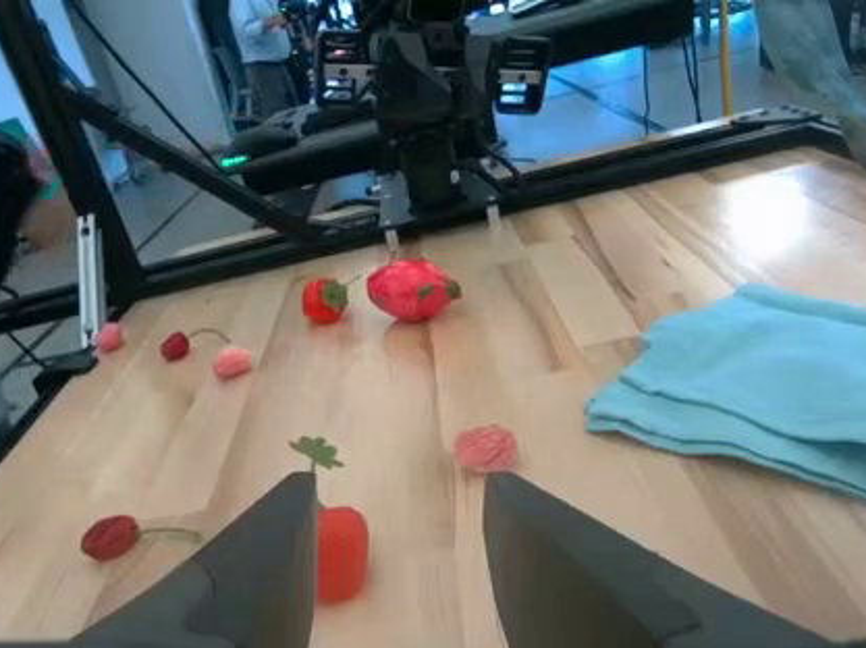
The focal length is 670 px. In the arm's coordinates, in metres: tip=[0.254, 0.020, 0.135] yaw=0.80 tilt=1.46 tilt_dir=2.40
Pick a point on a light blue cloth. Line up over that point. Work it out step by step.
Light blue cloth: at (829, 391)
Going straight down, the gripper lands: below the image
Offset right in the image: about 0.189 m
Offset up in the image: about 0.191 m
Image right, in the arm's axes = (cos(yaw), sin(yaw)) = (cos(0.80), sin(0.80)) = (0.697, 0.717)
Image up, in the arm's axes = (-sin(yaw), cos(yaw)) = (-0.717, 0.697)
Move = offset right * image right + offset up * image up = 0.189 * (0.697, 0.717) + 0.191 * (-0.717, 0.697) = (-0.005, 0.269) m
New position = tip + move = (0.254, 0.020) + (-0.005, 0.269) = (0.249, 0.289) m
Length of the move = sqrt((-0.005)^2 + 0.269^2) = 0.269 m
Lined up already (within 0.02 m)? 0.269 >= 0.02, so no
